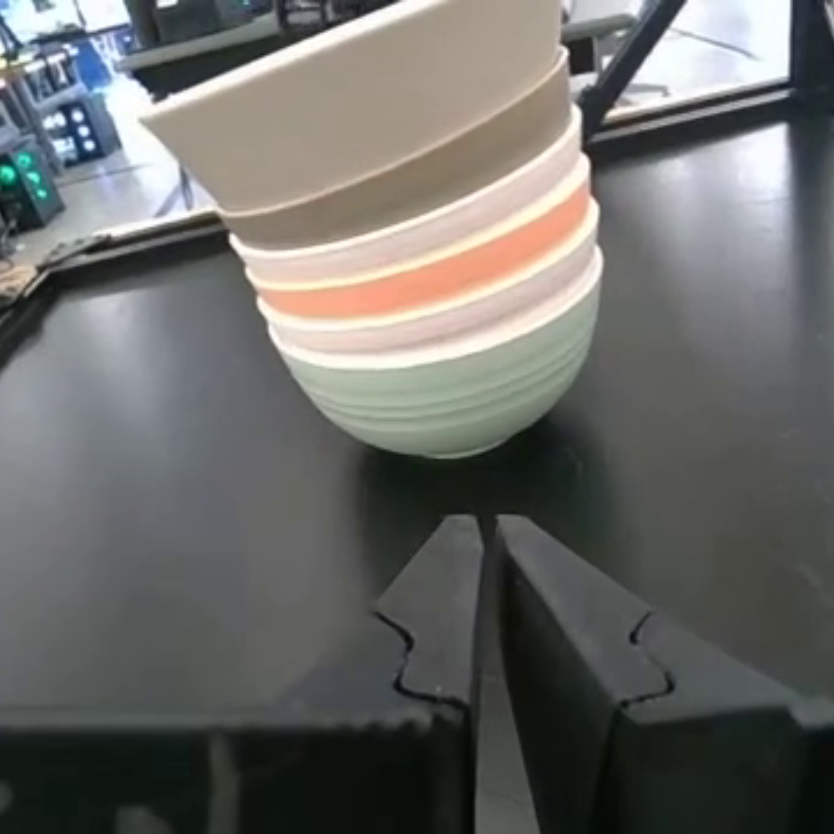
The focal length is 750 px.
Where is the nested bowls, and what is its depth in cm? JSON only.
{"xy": [408, 255], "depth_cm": 25.0}
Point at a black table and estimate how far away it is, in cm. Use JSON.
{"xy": [832, 418], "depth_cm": 31.7}
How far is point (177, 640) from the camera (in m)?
0.293
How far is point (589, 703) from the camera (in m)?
0.065
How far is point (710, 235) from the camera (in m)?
0.494
